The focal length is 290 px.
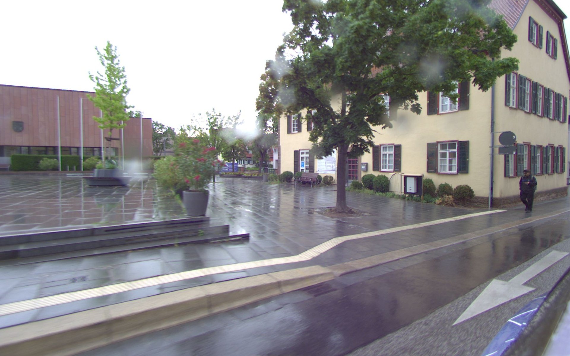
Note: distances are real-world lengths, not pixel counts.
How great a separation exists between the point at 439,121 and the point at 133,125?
1532 inches

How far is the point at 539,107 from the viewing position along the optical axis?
49.8 feet

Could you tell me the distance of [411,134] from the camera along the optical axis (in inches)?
636

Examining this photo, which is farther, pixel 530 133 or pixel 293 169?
pixel 293 169

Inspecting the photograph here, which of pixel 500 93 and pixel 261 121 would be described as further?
pixel 261 121

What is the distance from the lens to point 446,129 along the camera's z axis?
14.6 metres

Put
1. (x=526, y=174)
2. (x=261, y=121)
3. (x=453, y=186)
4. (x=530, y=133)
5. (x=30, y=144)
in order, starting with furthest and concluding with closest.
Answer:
(x=30, y=144) → (x=261, y=121) → (x=530, y=133) → (x=453, y=186) → (x=526, y=174)

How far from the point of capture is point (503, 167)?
42.1 ft

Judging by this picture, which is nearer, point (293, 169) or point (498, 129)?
point (498, 129)

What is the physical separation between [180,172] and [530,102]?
57.2 ft

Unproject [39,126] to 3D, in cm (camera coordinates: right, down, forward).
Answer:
(-2867, -552, 3499)

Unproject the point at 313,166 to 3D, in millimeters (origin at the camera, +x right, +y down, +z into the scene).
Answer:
(2521, -597, 22778)

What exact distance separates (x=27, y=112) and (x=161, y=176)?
35.9 meters

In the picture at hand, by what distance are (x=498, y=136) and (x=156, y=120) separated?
70653 mm

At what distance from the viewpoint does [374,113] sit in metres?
9.50

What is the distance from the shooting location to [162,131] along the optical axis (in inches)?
2714

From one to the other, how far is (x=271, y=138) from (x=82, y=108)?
24.1 m

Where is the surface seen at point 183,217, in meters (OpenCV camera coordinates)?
(-2.15, 0.91, 6.46)

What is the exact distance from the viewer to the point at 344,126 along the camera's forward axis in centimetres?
952

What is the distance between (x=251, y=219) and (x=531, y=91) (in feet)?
51.9

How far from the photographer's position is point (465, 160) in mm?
13891

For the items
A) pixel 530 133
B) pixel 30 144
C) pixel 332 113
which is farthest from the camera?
pixel 30 144

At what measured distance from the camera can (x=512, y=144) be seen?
1206cm
